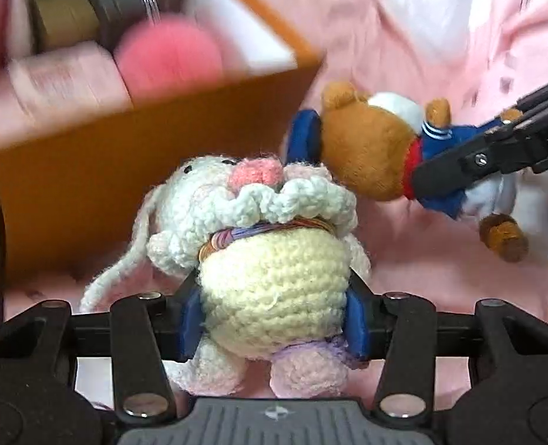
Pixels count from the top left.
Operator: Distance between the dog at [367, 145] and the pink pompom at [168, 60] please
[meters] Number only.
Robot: 0.152
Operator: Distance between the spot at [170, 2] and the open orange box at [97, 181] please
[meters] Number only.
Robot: 0.191
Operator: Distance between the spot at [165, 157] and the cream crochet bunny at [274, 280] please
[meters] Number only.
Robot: 0.129
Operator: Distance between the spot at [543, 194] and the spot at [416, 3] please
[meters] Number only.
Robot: 0.283
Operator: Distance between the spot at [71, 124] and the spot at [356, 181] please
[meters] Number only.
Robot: 0.137
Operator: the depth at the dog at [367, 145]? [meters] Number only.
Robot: 0.209
